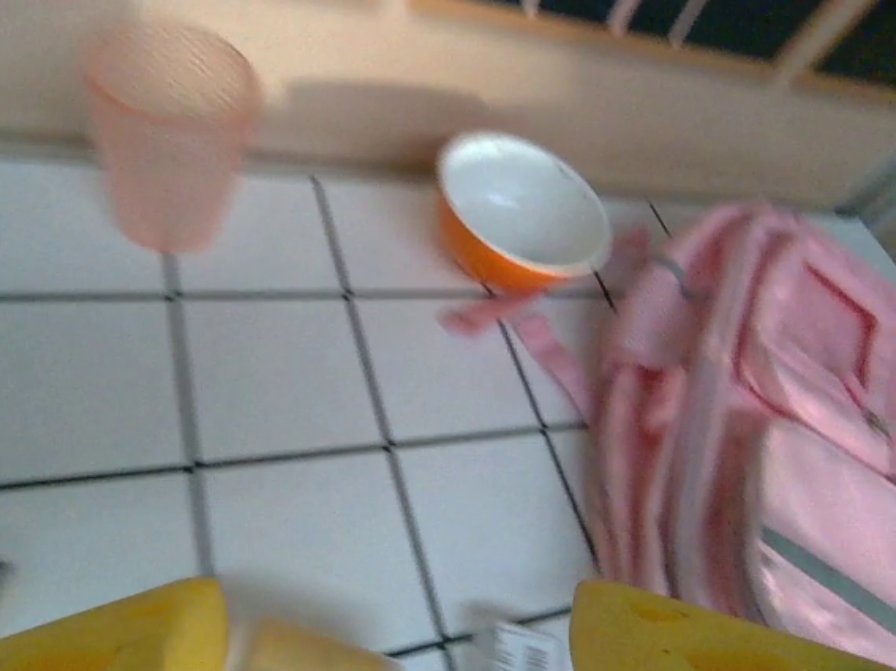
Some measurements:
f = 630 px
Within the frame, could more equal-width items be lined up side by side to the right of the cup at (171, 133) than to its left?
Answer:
Yes
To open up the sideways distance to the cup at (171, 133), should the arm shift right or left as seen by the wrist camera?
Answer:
Right
